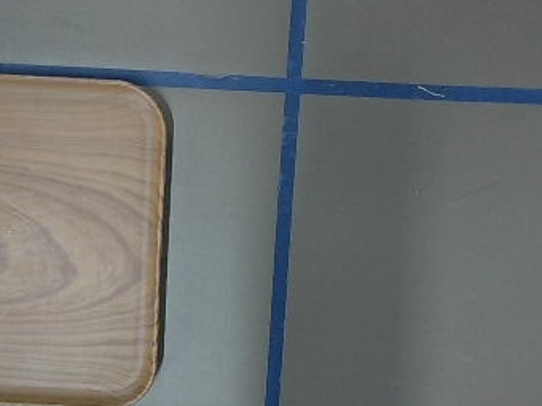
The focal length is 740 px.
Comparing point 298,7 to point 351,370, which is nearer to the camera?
point 298,7

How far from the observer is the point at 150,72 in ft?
1.58

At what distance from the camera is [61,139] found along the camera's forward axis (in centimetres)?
48.2

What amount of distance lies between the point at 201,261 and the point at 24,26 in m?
0.19

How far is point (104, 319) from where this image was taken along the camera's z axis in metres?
0.50

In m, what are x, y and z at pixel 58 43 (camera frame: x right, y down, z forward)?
(-0.138, -0.104, 0.474)

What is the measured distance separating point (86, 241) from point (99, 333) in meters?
0.07

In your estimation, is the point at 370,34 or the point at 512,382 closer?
the point at 370,34

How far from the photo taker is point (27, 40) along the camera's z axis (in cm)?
47.3

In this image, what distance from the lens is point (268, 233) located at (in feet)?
1.65

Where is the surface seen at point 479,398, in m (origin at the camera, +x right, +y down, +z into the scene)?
(0.146, 0.138, 0.529)

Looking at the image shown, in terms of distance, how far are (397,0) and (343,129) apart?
8.9 centimetres

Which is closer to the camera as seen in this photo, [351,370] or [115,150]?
[115,150]

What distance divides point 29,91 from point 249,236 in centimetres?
17.4

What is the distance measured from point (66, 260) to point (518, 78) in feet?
1.07

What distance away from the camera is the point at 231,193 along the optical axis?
49.6 centimetres

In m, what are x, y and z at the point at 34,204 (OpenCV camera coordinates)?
(-0.158, 0.001, 0.486)

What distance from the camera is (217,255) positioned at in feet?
1.65

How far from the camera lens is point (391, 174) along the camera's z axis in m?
0.50

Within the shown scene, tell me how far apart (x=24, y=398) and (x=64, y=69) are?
229mm

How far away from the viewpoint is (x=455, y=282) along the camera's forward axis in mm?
516
